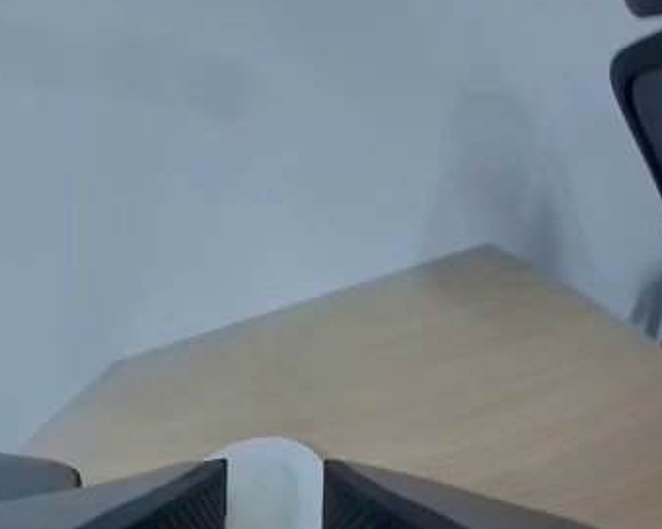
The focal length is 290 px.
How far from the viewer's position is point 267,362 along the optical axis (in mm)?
404

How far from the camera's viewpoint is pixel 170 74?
20.21 inches

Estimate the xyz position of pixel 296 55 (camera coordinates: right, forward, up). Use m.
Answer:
(-0.050, 0.504, 0.389)

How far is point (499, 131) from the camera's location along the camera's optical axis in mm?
514

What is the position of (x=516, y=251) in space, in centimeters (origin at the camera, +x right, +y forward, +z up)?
(36.7, 55.7, 3.5)

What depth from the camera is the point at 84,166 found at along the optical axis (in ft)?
1.828

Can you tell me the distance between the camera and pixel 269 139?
539mm

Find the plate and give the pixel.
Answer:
(254, 520)

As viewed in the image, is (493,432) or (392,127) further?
(392,127)

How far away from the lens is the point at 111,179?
563mm

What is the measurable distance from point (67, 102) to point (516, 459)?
1005 millimetres

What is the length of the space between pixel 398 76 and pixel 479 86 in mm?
148

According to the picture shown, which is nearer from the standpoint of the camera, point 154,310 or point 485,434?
point 485,434

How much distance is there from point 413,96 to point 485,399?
0.500 m

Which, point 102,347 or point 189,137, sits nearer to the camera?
point 189,137

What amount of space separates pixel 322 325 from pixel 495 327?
0.250m

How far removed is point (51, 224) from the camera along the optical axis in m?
0.590

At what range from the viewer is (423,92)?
1.669ft
